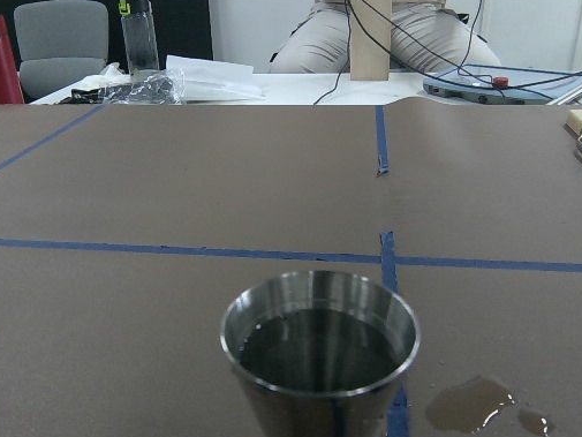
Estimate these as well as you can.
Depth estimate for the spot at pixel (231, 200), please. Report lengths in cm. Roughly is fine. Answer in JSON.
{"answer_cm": 47}
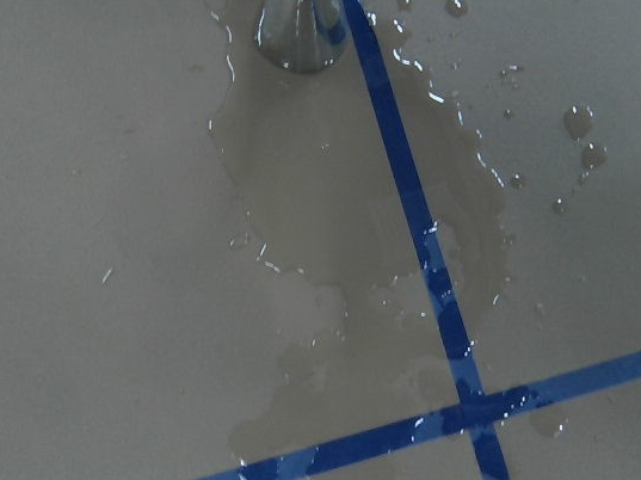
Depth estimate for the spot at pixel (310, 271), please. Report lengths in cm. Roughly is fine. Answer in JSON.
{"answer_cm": 23}
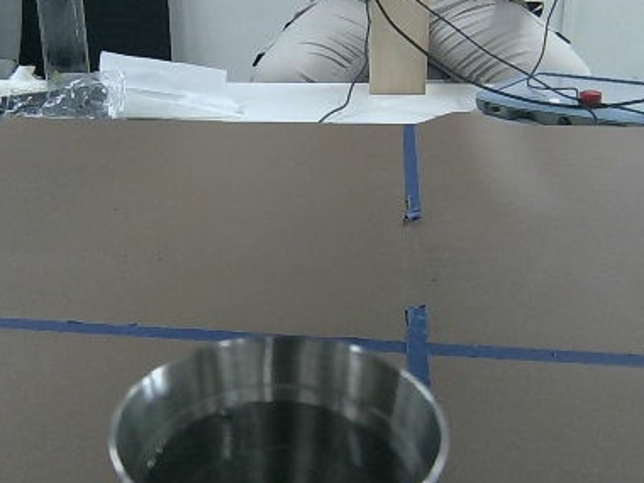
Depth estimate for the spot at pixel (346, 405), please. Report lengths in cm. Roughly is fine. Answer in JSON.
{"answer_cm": 13}
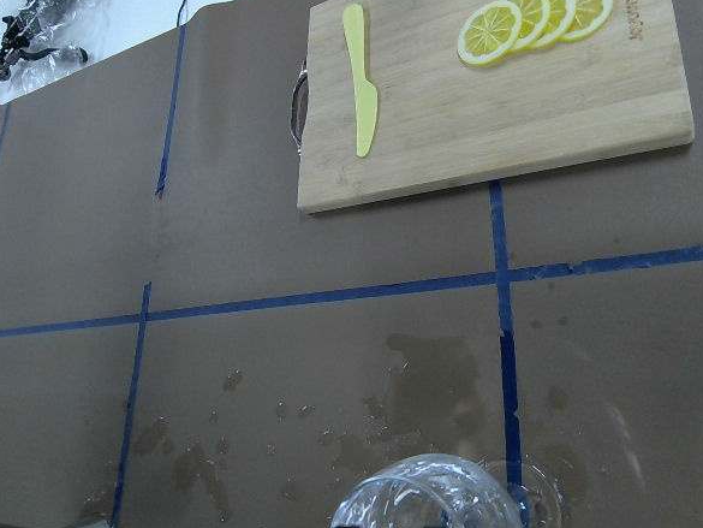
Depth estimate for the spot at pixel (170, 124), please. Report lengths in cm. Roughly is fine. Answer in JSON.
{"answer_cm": 69}
